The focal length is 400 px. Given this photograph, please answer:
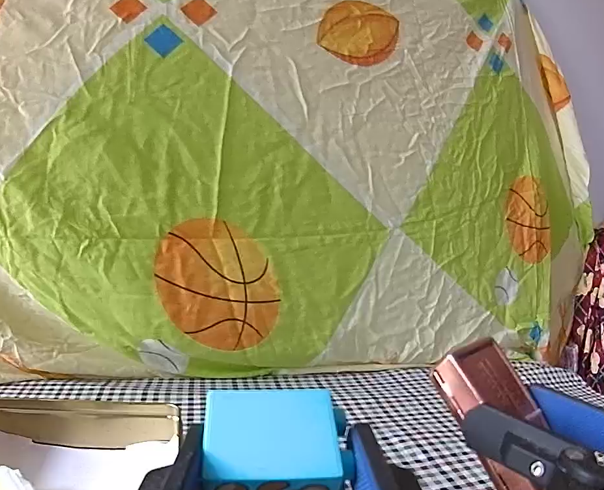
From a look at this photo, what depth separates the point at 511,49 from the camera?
641 mm

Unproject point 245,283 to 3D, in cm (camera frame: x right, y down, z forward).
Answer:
(-6.7, 4.5, 47.0)

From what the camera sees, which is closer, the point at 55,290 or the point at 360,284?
the point at 55,290

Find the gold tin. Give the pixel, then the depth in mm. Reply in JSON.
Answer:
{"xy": [75, 413], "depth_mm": 271}

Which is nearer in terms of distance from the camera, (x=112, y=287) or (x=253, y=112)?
(x=112, y=287)

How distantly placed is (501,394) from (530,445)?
0.131ft

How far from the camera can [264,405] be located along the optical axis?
0.349ft

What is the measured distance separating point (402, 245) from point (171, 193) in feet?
1.032

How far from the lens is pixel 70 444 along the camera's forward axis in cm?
26.7

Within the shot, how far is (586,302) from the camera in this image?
71.6 centimetres

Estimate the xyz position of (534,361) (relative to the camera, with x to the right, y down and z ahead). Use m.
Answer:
(0.415, 0.182, 0.596)

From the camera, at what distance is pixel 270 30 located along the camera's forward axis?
1.565ft

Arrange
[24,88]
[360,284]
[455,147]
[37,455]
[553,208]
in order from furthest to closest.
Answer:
[553,208]
[455,147]
[360,284]
[24,88]
[37,455]

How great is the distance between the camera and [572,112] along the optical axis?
25.83 inches

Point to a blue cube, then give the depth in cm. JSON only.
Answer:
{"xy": [269, 442], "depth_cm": 9.6}

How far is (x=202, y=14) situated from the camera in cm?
44.4

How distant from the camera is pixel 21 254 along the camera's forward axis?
0.381 metres

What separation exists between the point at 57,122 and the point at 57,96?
3.3cm

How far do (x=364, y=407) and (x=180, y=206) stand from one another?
0.314 meters
